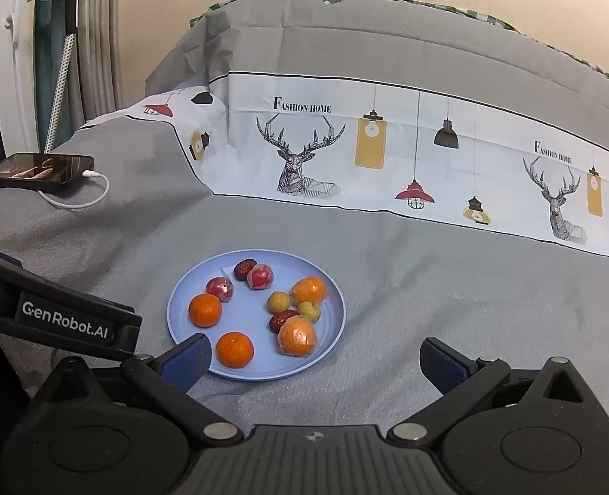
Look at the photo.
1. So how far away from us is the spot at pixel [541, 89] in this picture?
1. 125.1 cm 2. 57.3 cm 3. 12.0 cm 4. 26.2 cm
2. 57.3 cm
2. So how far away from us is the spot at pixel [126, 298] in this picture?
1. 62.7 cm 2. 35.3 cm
2. 35.3 cm
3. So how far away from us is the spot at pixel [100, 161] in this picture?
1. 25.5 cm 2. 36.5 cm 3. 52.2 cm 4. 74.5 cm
2. 36.5 cm
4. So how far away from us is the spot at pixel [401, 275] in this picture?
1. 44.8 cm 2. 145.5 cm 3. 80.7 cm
1. 44.8 cm
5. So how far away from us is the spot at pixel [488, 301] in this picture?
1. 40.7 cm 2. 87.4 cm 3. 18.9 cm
1. 40.7 cm
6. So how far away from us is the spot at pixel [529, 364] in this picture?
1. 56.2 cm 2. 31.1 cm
2. 31.1 cm
